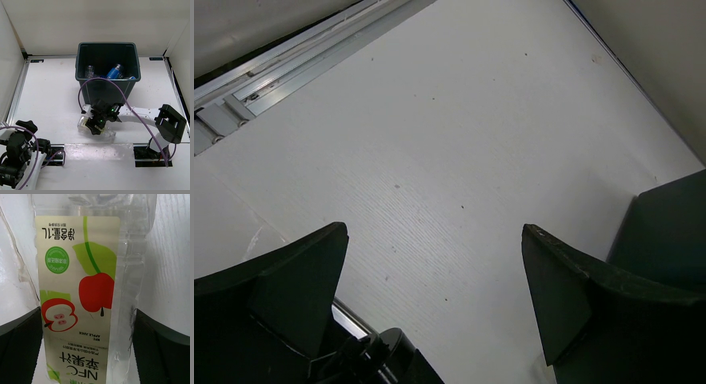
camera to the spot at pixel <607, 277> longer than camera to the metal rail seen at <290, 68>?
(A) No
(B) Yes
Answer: A
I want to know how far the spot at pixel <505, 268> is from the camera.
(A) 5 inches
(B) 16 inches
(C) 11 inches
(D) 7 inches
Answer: B
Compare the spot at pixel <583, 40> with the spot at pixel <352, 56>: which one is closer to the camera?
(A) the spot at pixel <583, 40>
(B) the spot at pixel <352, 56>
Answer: B
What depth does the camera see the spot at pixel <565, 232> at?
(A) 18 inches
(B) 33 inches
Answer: A
